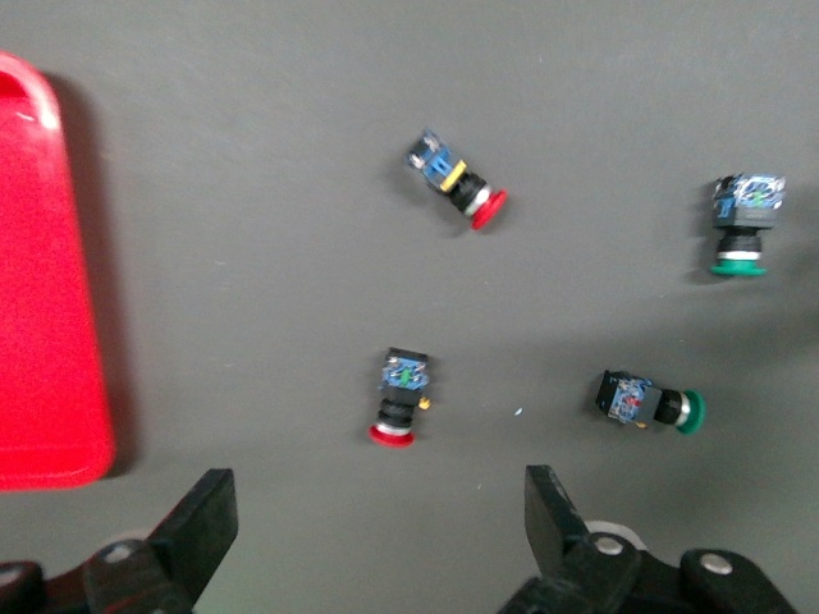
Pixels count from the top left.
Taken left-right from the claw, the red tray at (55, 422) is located 295 mm to the left.
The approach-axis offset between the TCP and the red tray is 251 mm.
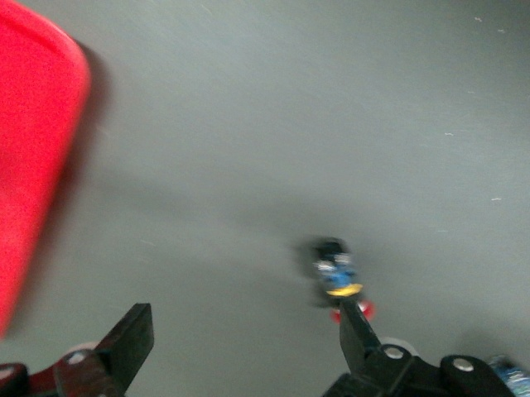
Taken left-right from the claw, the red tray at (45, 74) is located 185 mm to the left.
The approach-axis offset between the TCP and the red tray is 129 mm.
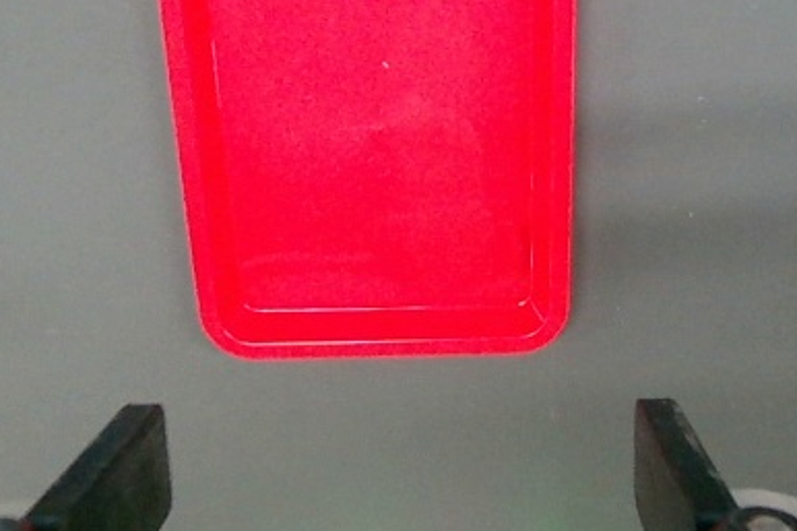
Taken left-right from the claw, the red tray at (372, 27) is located 46 mm to the left.
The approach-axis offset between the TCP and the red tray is 388 mm.
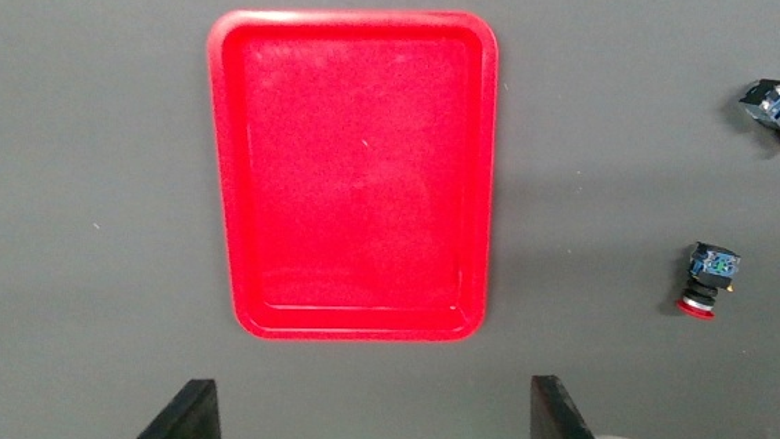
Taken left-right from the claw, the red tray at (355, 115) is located 44 mm to the left.
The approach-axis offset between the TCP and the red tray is 378 mm.
